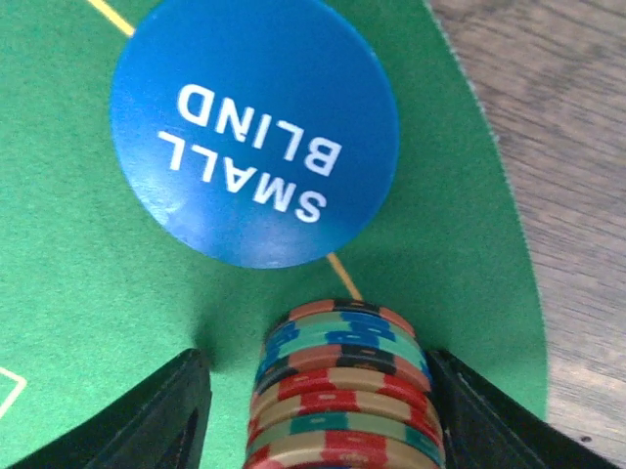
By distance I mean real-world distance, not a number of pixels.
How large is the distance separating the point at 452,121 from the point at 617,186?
0.04m

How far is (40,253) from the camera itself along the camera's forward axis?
84 millimetres

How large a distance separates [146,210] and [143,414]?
1.49 inches

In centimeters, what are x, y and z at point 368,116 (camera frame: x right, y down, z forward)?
(0.9, -1.9, 6.2)

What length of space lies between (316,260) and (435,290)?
0.03 m

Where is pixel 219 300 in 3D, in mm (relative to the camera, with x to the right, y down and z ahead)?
(-21, 15, 88)

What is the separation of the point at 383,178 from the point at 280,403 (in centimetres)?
4.5

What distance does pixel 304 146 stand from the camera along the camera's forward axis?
64mm

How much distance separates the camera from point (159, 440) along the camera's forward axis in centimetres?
6.6

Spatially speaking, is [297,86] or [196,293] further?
[196,293]

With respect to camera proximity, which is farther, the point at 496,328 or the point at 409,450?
the point at 496,328

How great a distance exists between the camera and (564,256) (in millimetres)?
79

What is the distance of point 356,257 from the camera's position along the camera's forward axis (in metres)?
0.08

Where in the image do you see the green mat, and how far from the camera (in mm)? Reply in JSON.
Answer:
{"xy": [69, 294], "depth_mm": 89}

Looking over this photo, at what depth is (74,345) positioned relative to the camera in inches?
3.86

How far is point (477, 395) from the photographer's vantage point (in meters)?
0.07

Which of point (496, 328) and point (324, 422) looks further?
point (496, 328)

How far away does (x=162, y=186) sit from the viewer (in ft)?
0.23
